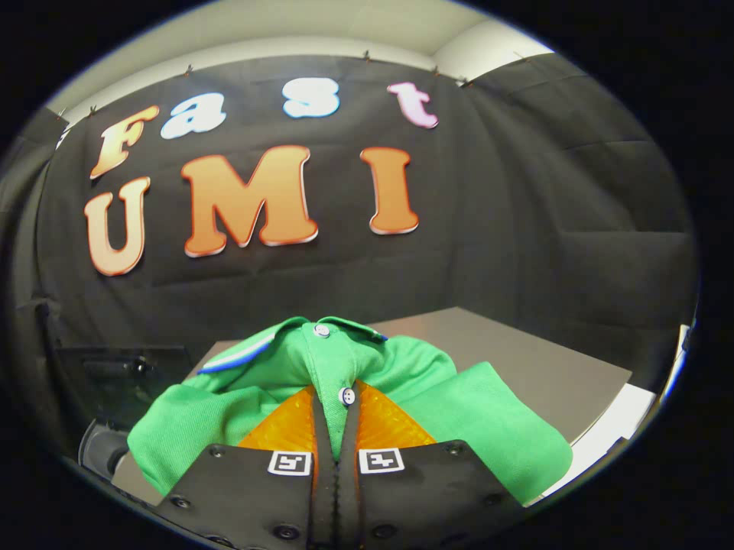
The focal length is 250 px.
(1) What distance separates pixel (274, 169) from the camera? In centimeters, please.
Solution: 64.5 centimeters, roughly.
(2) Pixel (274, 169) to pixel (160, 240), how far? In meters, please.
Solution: Close to 0.420 meters.
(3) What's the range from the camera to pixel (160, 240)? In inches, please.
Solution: About 21.3 inches.
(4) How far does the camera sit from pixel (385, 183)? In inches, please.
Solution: Around 30.4 inches.
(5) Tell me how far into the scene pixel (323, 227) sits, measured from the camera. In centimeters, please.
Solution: Depth: 70.7 centimeters.
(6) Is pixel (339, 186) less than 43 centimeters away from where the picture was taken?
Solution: No
